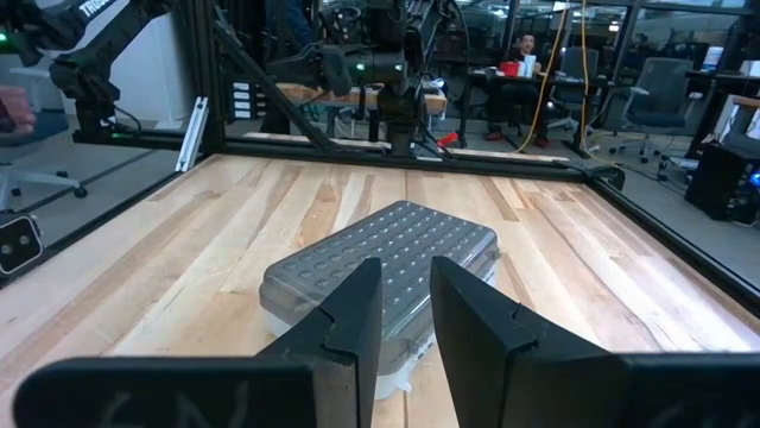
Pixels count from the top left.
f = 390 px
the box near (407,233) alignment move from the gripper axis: right by 1.6 centimeters / down by 9.3 centimeters
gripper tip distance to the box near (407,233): 26.7 centimeters
